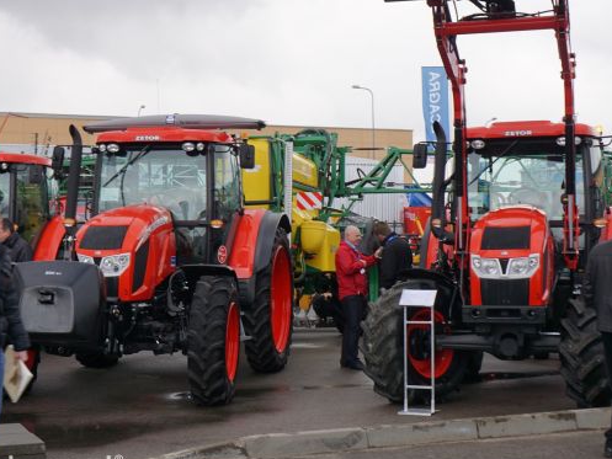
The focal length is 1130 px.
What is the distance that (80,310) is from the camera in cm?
1002

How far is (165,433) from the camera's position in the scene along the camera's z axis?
9337 mm

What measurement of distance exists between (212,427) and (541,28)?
467 centimetres

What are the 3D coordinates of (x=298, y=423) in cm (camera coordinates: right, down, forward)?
(-6, 168, 974)

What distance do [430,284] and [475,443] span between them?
2.04 m

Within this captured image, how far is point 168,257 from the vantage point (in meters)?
11.5

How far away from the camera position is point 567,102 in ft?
36.4

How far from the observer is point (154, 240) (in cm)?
1125

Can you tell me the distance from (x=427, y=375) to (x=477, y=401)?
53 centimetres

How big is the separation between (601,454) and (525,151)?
13.5ft

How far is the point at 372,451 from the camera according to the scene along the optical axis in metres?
8.68

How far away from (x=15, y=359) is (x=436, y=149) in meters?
5.50

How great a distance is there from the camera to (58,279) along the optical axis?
397 inches

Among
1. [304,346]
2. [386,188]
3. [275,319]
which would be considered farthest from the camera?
[386,188]

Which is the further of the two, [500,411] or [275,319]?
[275,319]

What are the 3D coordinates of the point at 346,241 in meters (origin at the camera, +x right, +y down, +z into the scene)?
(0.48, 0.15, 13.36)

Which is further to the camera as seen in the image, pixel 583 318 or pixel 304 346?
pixel 304 346

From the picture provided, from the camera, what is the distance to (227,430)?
31.2 feet

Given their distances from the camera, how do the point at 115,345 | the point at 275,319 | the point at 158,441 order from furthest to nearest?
the point at 275,319, the point at 115,345, the point at 158,441

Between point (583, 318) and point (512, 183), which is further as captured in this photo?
point (512, 183)

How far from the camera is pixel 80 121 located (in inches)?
2498

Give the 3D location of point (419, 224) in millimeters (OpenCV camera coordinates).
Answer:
(2742, -119, 27642)

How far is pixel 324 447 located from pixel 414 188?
15.7 metres
